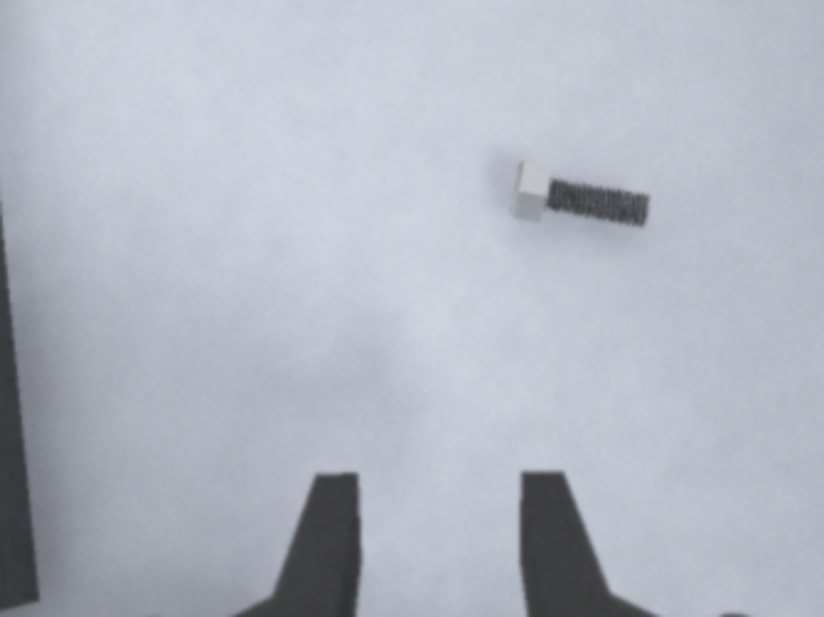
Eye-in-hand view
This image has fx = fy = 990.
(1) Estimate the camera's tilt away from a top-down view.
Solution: 19 degrees.
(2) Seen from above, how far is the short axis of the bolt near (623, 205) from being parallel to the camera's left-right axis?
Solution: 81 degrees.
